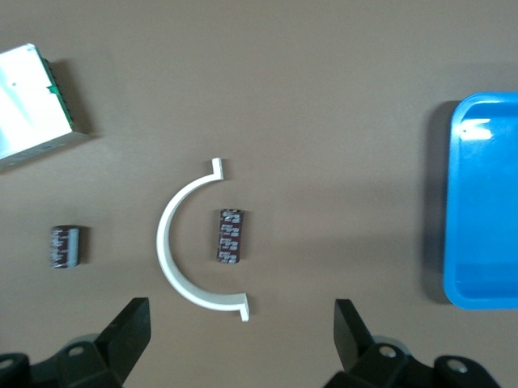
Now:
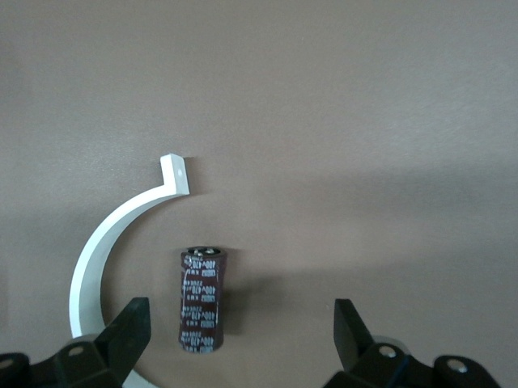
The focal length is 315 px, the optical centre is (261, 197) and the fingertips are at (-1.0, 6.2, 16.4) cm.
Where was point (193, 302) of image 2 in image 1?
[226, 236]
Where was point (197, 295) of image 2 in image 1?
[229, 232]
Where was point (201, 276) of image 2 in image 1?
[232, 222]
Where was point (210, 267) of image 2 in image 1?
[236, 217]
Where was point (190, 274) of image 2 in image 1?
[226, 221]
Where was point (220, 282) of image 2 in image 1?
[241, 226]
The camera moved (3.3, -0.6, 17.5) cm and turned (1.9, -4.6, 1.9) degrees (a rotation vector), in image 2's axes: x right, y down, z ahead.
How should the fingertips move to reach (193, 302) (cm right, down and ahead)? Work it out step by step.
Match in image 1: (226, 236)
Lens distortion: small
With the camera's turn undone = (226, 236) rotated by (-1.9, 4.6, -1.9) degrees = (253, 247)
Disparity in x = 253 - 193 = 60 px
Pixels from centre = 253 - 261 = -8 px
Depth = (focal length * move right - pixels from centre * move ahead) / disparity = (315 * 3.3 - (-8) * 17.5) / 60 = (1039.5 - (-140)) / 60 = 1179.5 / 60 = 19.7 cm
Right of the camera = (x - centre x) * depth / focal length = (193 - 261) * 19.7 / 315 = -4.3 cm
Down from the camera = (y - centre y) * depth / focal length = (302 - 197) * 19.7 / 315 = 6.6 cm
From the fingertips = (right, down, depth) - fingertips = (-4.3, 6.6, 19.7) - (-1.0, 6.2, 16.4) = (-3.3, 0.4, 3.3) cm
Between the fingers? no
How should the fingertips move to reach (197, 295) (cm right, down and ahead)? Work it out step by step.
Match in image 1: (229, 232)
Lens distortion: small
With the camera's turn undone = (229, 232) rotated by (-1.9, 4.6, -1.9) degrees = (256, 243)
Disparity in x = 256 - 197 = 59 px
Pixels from centre = 256 - 261 = -5 px
Depth = (focal length * move right - pixels from centre * move ahead) / disparity = (315 * 3.3 - (-5) * 17.5) / 59 = (1039.5 - (-87.5)) / 59 = 1127 / 59 = 19.1 cm
Right of the camera = (x - centre x) * depth / focal length = (197 - 261) * 19.1 / 315 = -3.9 cm
Down from the camera = (y - centre y) * depth / focal length = (295 - 197) * 19.1 / 315 = 5.9 cm
From the fingertips = (right, down, depth) - fingertips = (-3.9, 5.9, 19.1) - (-1.0, 6.2, 16.4) = (-2.9, -0.3, 2.7) cm
Between the fingers? no
